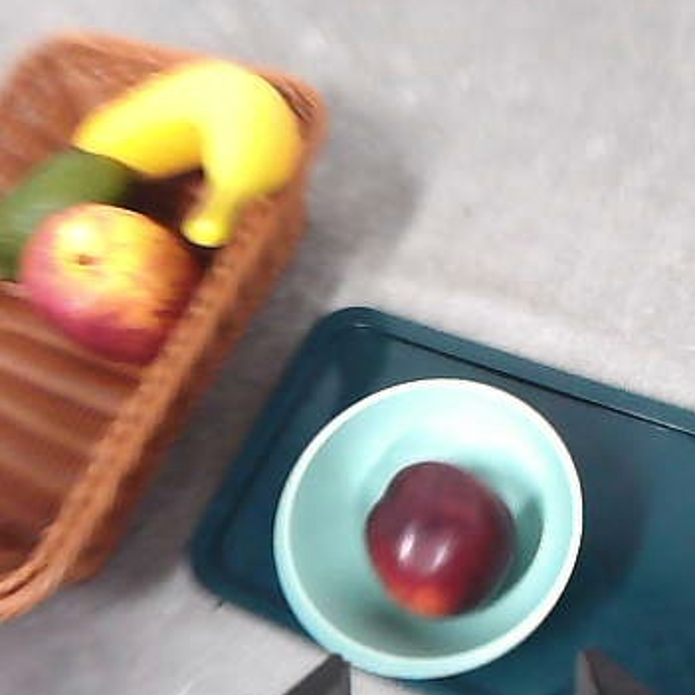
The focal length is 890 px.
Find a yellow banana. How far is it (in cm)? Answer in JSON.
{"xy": [197, 129], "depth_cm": 42.3}
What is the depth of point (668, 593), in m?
0.373
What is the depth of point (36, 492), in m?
0.443
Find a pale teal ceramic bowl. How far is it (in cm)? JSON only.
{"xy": [329, 571], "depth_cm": 36.6}
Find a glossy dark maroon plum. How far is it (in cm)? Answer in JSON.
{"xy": [440, 537], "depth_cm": 33.8}
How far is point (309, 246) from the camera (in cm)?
48.2
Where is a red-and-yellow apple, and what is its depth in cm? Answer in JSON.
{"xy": [109, 280], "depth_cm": 40.1}
